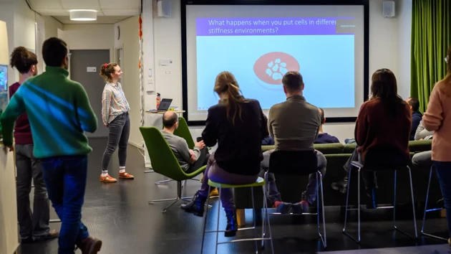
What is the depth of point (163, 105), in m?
7.426
